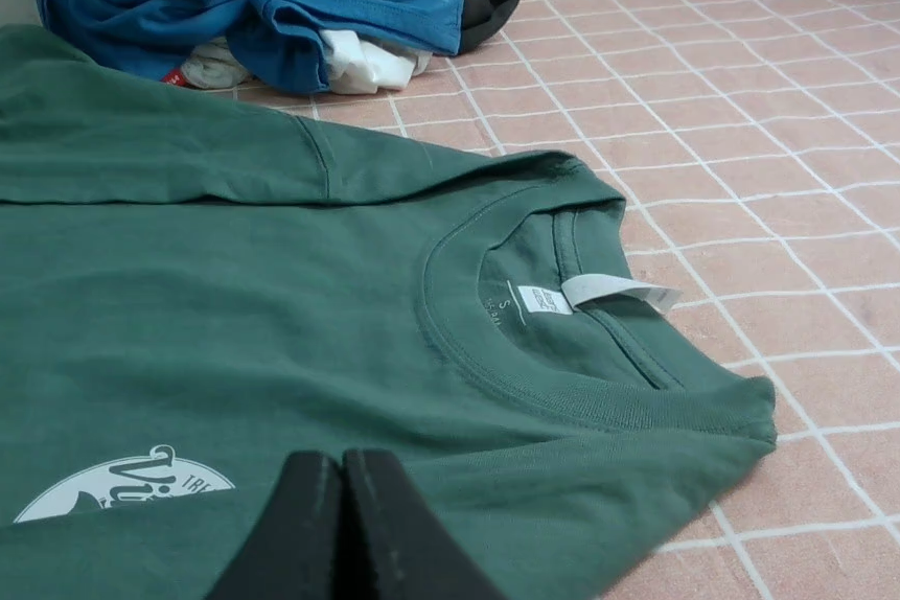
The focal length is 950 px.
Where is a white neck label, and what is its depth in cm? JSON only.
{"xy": [596, 287], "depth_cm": 39.4}
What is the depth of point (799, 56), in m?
0.611
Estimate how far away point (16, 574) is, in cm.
29.1
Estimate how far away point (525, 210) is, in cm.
44.9
